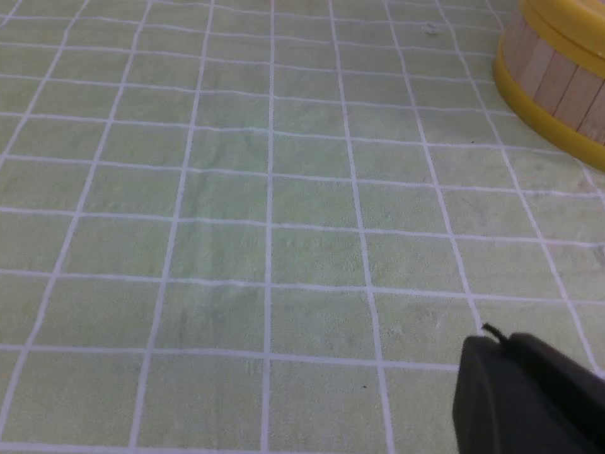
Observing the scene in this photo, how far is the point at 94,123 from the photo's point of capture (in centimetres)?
32.1

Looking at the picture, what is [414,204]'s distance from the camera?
0.31 metres

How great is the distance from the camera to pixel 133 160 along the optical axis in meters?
0.30

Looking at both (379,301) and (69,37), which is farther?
(69,37)

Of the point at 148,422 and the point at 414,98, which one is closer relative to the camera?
the point at 148,422

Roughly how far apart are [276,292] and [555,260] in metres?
0.15

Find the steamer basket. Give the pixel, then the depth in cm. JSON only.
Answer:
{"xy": [595, 107], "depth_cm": 34.1}

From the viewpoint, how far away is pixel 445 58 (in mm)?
434

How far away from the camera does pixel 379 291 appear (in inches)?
10.39

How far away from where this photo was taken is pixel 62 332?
0.734ft

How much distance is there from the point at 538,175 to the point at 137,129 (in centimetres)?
23.7

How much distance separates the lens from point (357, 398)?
22.3 cm

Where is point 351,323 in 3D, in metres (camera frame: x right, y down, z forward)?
(0.021, 0.042, 0.248)

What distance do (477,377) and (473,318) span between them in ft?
0.54

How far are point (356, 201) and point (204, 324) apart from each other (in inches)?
4.44

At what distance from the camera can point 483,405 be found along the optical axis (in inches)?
3.80

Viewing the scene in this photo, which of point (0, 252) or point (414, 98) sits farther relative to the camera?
point (414, 98)

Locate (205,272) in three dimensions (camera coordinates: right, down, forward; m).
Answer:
(-0.044, 0.020, 0.256)
